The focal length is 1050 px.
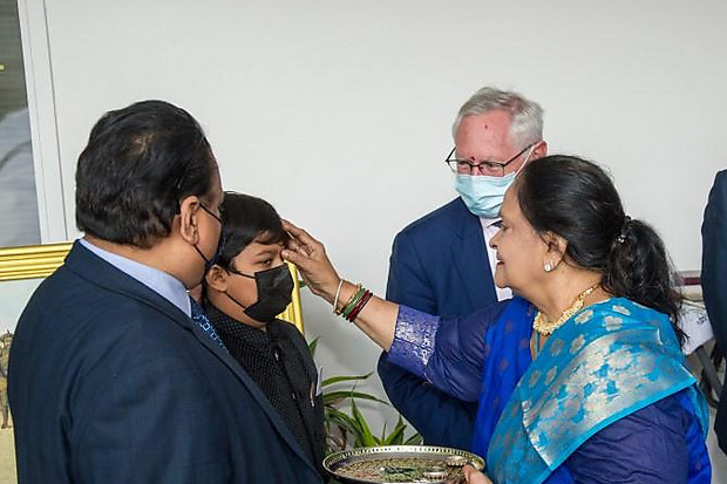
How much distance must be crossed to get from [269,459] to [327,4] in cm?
213

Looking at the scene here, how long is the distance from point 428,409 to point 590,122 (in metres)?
1.48

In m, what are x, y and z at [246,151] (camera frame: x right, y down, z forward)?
(-0.36, -0.28, 3.33)

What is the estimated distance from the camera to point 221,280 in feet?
6.73

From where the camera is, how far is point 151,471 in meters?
1.29

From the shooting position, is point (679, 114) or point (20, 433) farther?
point (679, 114)

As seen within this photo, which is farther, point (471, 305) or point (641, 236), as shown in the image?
point (471, 305)

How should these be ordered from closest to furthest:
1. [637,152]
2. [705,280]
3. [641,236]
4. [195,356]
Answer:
[195,356] → [641,236] → [705,280] → [637,152]

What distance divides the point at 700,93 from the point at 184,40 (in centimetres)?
181

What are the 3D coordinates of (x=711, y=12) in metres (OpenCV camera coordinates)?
(1.24, -0.82, 3.71)

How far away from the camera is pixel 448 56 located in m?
3.48

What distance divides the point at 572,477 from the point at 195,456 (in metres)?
0.78

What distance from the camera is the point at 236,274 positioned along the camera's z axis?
6.75ft

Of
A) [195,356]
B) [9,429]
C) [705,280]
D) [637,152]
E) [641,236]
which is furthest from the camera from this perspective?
[637,152]

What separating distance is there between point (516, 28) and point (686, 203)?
887 millimetres

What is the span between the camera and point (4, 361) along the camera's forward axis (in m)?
2.47

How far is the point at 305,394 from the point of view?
2.18 metres

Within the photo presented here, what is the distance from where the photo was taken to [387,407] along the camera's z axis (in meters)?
3.48

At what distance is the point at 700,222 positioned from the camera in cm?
374

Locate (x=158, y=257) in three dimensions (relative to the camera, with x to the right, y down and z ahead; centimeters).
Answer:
(-28, 2, 147)

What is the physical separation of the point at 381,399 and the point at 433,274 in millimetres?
971

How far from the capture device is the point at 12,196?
3.18 meters

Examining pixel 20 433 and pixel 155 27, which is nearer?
pixel 20 433
